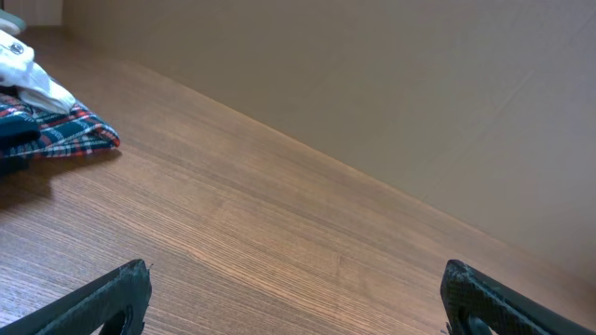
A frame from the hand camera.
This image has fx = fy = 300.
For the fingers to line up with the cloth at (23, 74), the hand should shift 245 mm to the left.
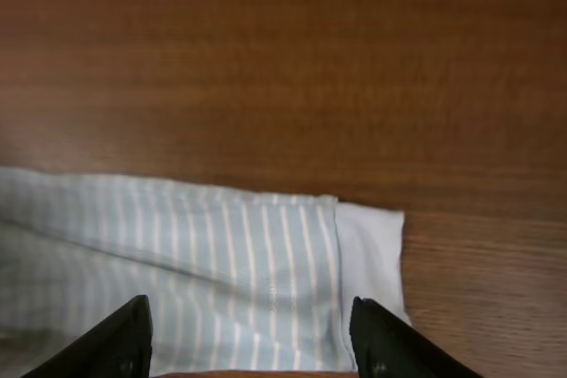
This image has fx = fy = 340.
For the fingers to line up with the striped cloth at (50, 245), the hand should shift 112 mm to the left.
